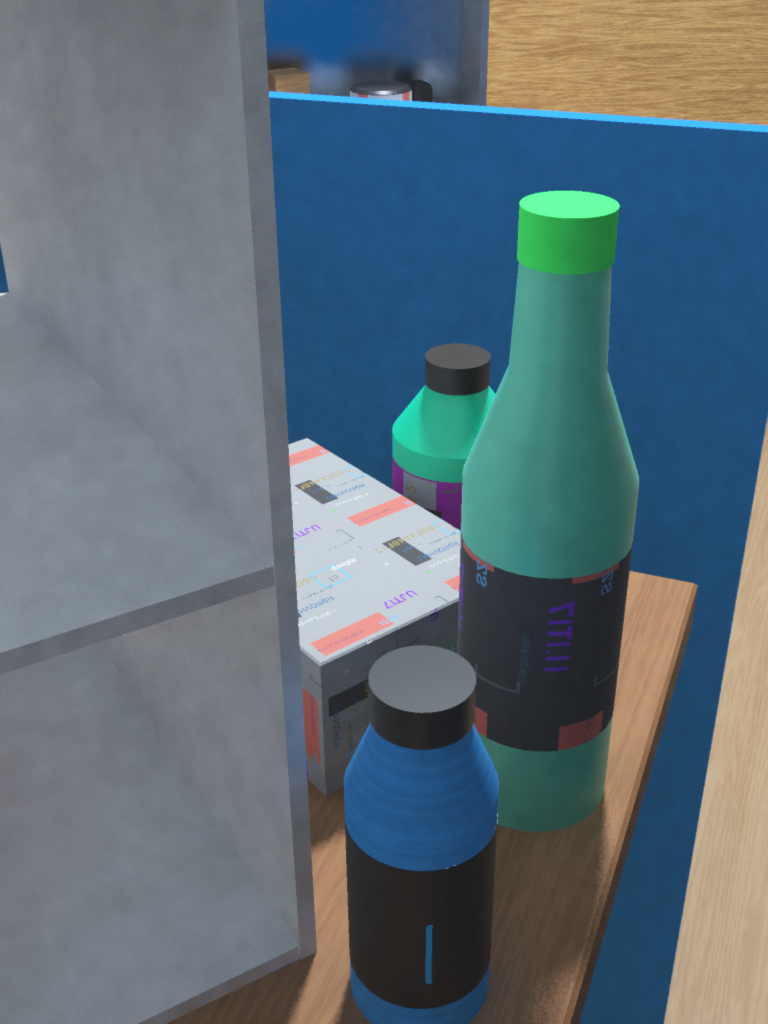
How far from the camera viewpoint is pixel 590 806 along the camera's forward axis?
45.2 centimetres

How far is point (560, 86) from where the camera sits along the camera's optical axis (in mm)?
3745

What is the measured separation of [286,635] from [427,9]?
4.966ft

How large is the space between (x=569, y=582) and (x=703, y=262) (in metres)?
0.47

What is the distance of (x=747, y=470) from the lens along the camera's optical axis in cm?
84.7

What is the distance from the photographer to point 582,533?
1.249 ft

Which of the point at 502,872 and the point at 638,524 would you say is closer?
the point at 502,872

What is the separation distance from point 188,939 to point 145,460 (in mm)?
163

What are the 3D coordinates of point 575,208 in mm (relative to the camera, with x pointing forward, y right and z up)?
(352, 57, 91)

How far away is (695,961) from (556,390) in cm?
126.0

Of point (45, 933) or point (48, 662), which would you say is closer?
point (45, 933)

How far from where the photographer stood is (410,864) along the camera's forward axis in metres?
0.33

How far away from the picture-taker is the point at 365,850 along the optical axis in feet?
1.11

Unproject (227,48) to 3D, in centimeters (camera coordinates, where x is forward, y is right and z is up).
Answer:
(25.7, -3.4, 10.1)

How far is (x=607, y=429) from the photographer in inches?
14.86

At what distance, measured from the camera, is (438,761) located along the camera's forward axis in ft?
1.06

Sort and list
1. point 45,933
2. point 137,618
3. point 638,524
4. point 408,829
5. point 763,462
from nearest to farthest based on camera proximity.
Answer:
point 137,618
point 408,829
point 45,933
point 638,524
point 763,462

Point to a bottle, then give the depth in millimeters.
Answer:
(550, 525), 379 millimeters
